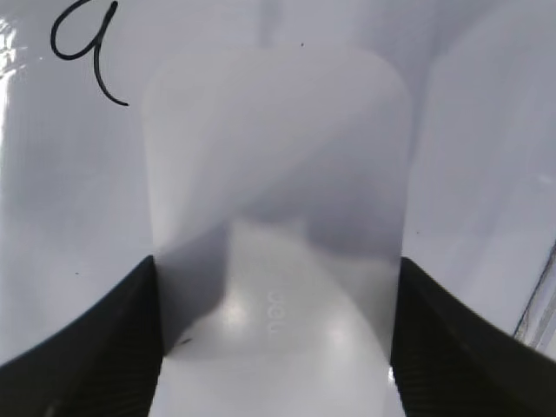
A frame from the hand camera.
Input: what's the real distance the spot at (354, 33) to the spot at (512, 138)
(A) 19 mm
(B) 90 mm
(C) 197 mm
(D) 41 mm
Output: (B)
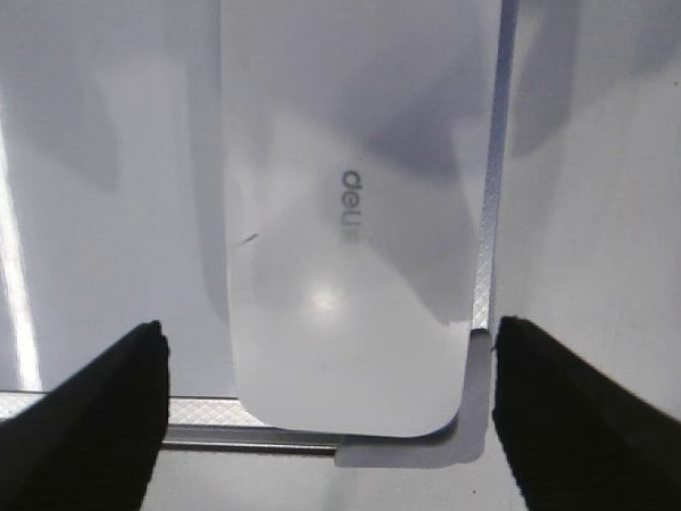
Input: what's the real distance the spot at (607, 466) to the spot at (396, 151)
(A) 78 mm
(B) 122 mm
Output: (A)
